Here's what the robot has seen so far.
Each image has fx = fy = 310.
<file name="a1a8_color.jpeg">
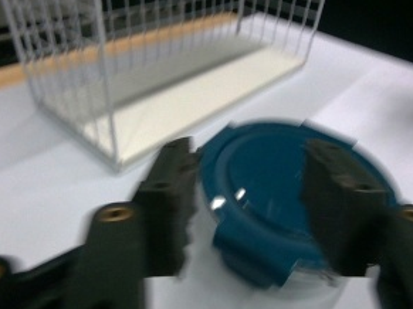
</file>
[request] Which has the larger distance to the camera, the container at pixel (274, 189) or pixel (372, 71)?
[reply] pixel (372, 71)
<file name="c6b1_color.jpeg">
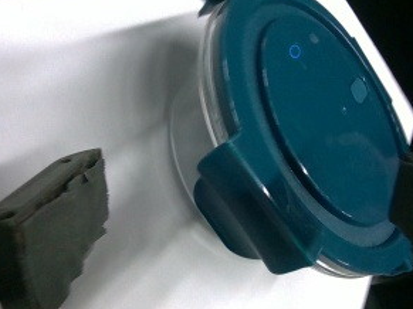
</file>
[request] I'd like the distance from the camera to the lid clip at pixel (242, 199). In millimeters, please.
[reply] 103
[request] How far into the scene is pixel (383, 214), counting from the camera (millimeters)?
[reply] 130
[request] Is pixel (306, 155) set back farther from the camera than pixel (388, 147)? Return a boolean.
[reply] False
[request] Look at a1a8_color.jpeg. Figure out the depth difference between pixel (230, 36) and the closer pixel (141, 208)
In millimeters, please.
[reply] 519
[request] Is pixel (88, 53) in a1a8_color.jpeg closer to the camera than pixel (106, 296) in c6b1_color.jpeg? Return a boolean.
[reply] False
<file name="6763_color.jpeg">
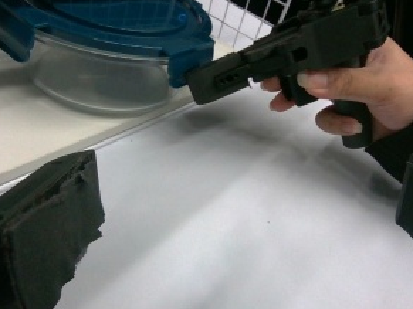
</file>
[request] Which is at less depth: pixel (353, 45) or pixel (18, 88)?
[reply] pixel (353, 45)
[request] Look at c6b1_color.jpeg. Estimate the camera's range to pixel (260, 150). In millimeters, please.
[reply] 105
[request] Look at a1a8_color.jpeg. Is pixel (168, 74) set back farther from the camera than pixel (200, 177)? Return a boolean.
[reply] True
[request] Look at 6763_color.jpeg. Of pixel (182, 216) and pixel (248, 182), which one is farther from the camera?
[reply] pixel (248, 182)
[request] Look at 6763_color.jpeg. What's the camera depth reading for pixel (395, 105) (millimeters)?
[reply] 212
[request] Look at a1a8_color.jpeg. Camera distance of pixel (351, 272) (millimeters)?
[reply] 81
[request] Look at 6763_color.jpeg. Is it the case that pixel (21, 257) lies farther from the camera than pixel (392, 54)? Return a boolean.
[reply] False
